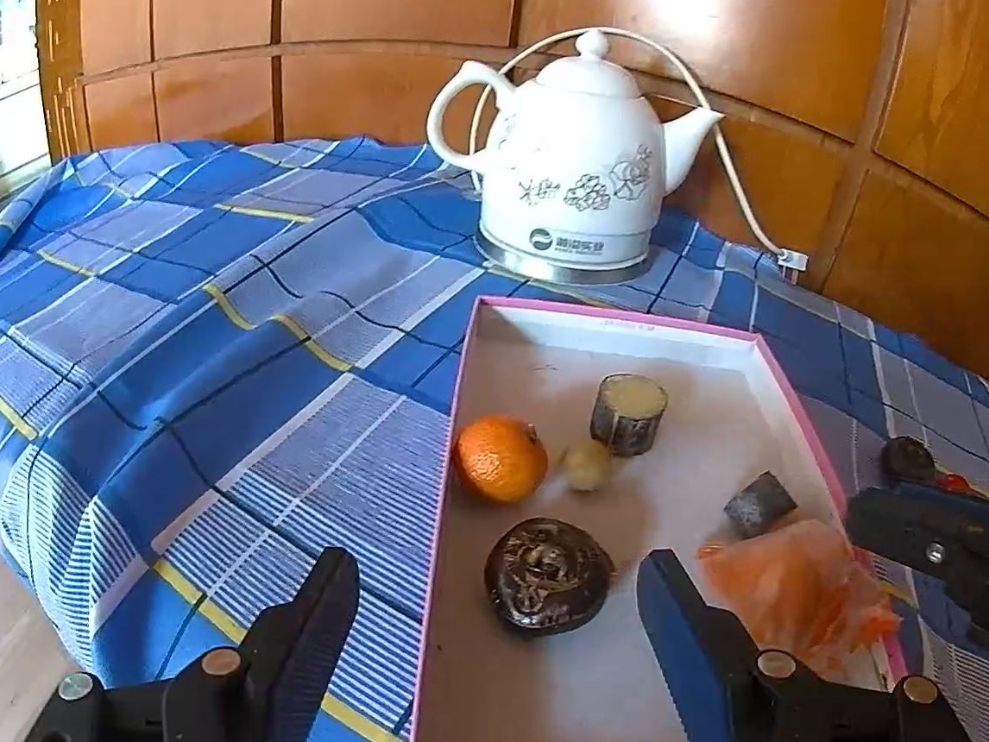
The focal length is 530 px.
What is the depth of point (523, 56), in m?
0.474
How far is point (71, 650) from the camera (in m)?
0.176
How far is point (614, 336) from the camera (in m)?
0.325
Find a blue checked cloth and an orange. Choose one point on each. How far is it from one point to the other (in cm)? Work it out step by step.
Blue checked cloth: at (286, 396), depth: about 27.6 cm
Orange: at (502, 459), depth: about 21.3 cm
Gap in the image plane: about 12.1 cm
Depth gap = 27.6 - 21.3 = 6.3 cm
Straight-line distance = sqrt(gap in the image plane^2 + depth gap^2) = sqrt(12.1^2 + 6.3^2) = 13.6 cm
